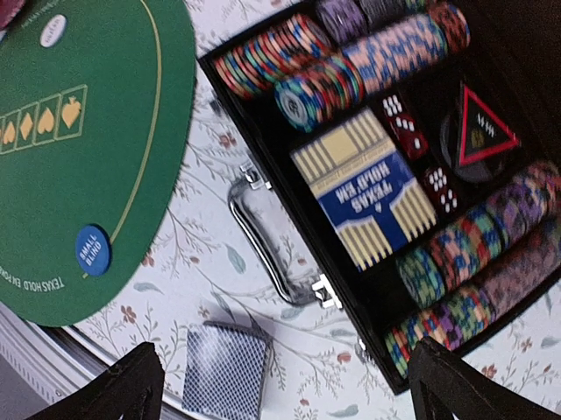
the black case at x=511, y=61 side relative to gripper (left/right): Right
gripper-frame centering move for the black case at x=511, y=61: Right 17 centimeters, up 12 centimeters
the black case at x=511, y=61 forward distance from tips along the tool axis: 13 centimeters
